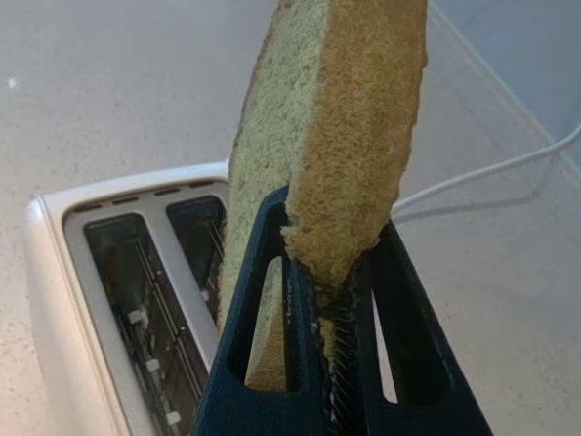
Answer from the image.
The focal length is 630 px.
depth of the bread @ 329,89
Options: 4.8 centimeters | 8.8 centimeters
8.8 centimeters
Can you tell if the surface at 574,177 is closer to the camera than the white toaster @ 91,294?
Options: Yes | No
No
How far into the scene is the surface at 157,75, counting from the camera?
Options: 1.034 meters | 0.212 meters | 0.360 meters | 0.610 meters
0.610 meters
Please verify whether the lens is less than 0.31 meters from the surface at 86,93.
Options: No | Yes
No
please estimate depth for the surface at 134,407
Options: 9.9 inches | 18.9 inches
9.9 inches
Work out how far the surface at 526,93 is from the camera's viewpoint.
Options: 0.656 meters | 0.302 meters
0.656 meters
